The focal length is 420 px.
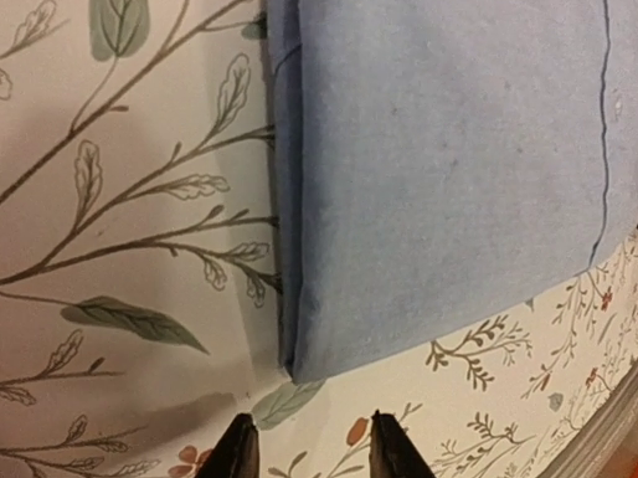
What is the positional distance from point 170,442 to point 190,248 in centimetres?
5.3

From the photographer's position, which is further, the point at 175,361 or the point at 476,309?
the point at 476,309

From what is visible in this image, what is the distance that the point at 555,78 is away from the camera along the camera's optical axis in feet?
0.466

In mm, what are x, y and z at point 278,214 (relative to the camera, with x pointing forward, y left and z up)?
(100, 10, 6)

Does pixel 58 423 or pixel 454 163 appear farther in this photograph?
pixel 454 163

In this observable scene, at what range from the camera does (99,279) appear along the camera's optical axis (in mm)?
82

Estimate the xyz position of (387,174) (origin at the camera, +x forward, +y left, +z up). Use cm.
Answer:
(10.5, -1.7, 1.6)

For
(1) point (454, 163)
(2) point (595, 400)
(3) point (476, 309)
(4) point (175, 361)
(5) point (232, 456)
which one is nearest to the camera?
(5) point (232, 456)

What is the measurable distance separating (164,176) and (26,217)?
1.21 inches

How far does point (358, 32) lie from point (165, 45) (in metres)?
0.044

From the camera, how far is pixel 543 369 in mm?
196

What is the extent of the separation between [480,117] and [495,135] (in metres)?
0.010

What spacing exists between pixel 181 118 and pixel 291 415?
85mm

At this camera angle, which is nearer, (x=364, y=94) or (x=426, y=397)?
(x=364, y=94)

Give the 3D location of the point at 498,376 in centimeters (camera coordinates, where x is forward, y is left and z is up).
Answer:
(17.1, -8.0, -6.2)

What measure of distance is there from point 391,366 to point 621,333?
0.255 m

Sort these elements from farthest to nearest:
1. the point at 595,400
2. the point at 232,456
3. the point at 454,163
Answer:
the point at 595,400 > the point at 454,163 > the point at 232,456

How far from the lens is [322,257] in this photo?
101 mm

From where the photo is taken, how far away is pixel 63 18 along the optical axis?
0.216 feet

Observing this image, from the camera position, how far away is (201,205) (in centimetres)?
9.0

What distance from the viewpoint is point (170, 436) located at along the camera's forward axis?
9.7 centimetres

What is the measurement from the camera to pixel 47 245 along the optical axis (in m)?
0.075

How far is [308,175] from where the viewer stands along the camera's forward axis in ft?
0.314
